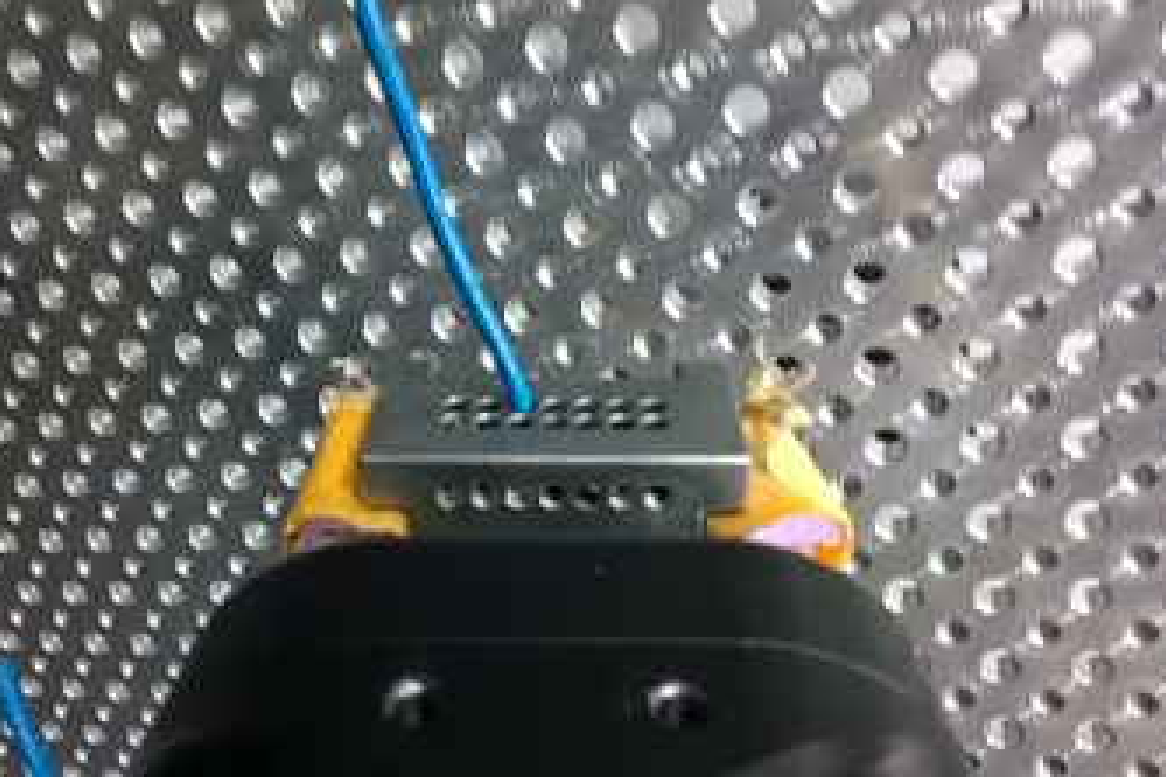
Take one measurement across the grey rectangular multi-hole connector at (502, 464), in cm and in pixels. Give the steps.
Actual span ≈ 4.2 cm
Opposite edges: (361, 475), (742, 446)
Span in the image = √((742 - 361)² + (475 - 446)²) = 382 px
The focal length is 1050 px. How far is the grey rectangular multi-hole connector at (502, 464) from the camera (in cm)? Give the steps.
Distance = focal length × actual span / span in the image = 1050 × 4.2 / 382 = 11.5 cm
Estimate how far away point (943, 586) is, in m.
0.249
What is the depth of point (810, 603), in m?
0.082
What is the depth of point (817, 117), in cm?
21.4
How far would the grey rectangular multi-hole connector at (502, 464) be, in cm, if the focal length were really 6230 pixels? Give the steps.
Distance = focal length × actual span / span in the image = 6230 × 4.2 / 382 = 68.5 cm
